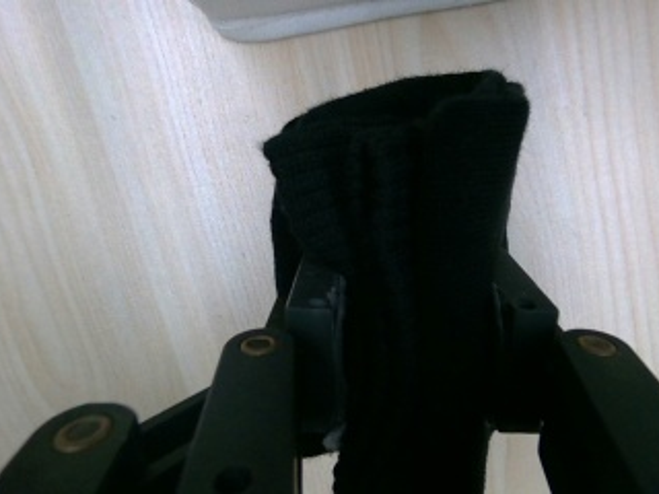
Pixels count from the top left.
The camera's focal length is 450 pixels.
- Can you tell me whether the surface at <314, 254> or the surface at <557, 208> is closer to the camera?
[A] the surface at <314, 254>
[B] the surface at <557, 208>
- A
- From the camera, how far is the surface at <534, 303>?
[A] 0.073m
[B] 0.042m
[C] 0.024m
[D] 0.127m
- A
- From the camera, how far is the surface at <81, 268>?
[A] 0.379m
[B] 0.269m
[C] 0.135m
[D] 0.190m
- D
